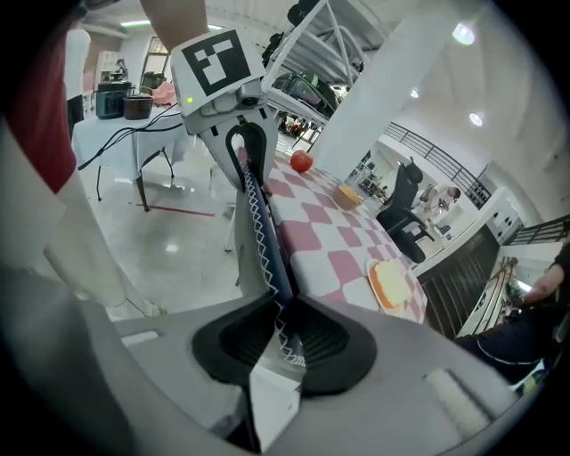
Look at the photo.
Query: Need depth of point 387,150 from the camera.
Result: 4.461 metres
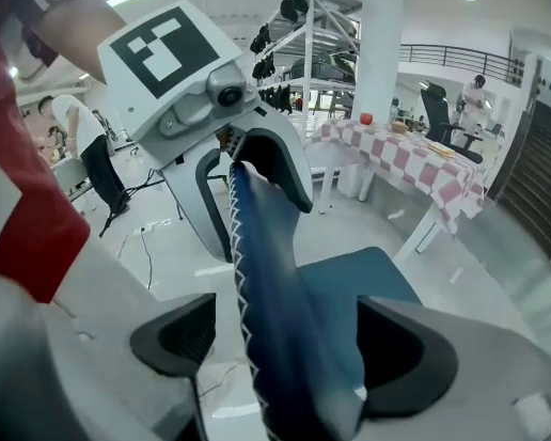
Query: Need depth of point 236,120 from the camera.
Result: 0.122 metres
